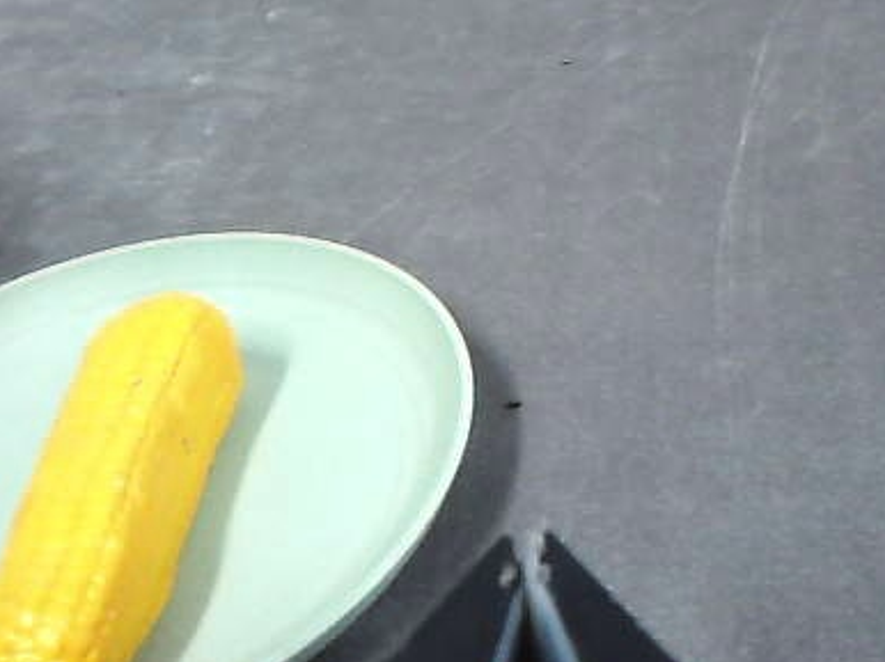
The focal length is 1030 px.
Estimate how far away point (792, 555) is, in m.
0.262
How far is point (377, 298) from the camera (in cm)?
33.3
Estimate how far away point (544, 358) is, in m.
0.332
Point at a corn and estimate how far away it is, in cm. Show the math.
Location: (88, 564)
Edge pixels: (30, 480), (185, 536)
Apparent span = √((185 - 30)² + (536 - 480)²) = 165 px
Real span ≈ 3.9 cm
Depth = focal length × real span / apparent span = 1030 × 3.9 / 165 = 24.3 cm
